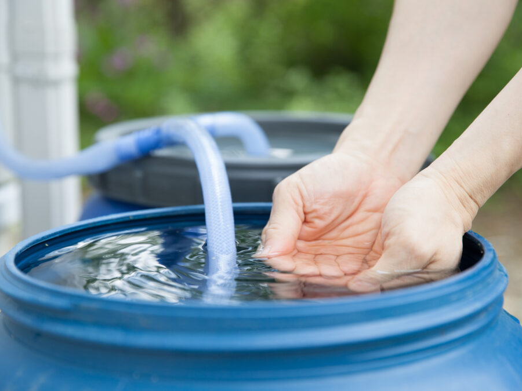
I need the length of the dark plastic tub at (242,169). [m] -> Approx. 0.461 m.
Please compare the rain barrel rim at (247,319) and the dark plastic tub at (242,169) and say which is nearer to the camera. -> The rain barrel rim.
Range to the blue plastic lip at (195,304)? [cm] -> Approx. 75.0 cm.
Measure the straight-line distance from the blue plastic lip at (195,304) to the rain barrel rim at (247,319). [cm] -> Approx. 7.1 cm.
